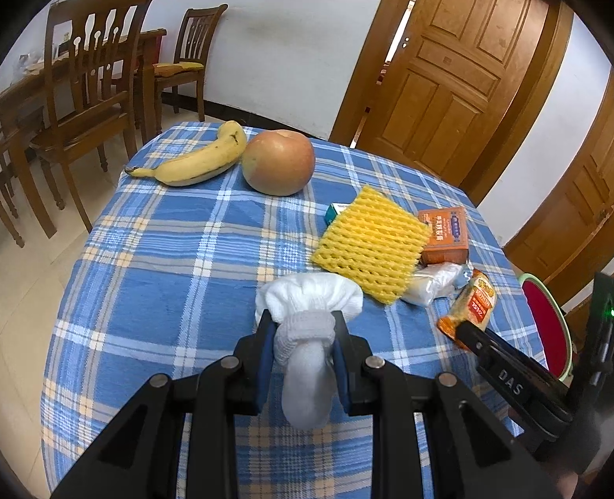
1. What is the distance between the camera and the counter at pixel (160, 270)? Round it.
15cm.
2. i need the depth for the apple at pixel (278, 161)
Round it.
20cm.
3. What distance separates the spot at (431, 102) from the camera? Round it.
115cm.
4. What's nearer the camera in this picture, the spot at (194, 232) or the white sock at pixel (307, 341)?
The white sock at pixel (307, 341).
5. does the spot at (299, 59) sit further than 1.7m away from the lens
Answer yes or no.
No.
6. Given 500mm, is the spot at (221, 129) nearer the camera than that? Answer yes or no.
Yes.
